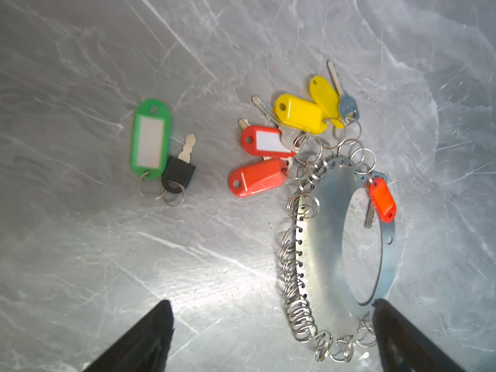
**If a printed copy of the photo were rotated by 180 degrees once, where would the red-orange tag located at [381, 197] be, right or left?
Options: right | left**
left

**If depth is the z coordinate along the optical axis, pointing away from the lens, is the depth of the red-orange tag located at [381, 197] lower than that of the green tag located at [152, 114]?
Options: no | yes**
no

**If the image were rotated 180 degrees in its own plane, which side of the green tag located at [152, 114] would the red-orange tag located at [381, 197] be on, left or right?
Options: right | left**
left

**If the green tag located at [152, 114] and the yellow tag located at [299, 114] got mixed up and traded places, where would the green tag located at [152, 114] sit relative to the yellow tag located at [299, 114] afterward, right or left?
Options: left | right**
right

